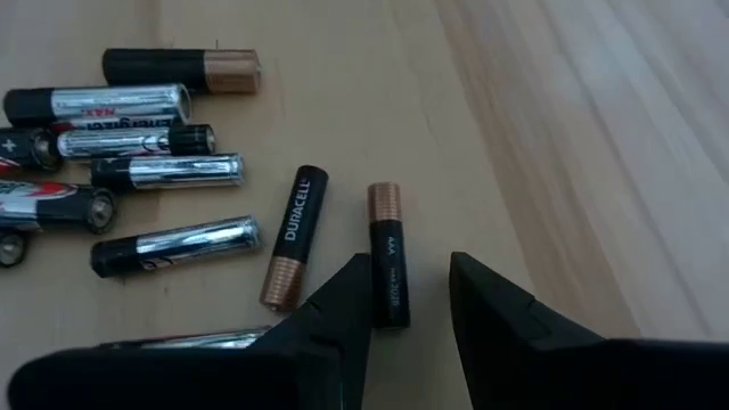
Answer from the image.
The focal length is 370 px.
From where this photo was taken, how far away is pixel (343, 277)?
8.7 centimeters
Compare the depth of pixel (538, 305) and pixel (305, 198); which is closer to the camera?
pixel (538, 305)
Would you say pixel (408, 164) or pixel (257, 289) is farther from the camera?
pixel (408, 164)
